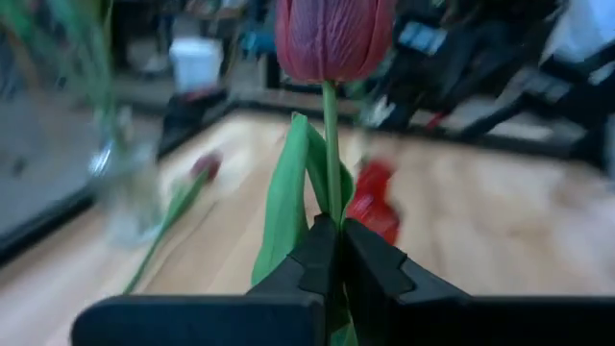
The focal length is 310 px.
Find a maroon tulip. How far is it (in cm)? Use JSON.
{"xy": [333, 33], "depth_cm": 8.9}
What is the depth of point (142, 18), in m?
4.255
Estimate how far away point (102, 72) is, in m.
0.248
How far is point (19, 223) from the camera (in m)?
0.309
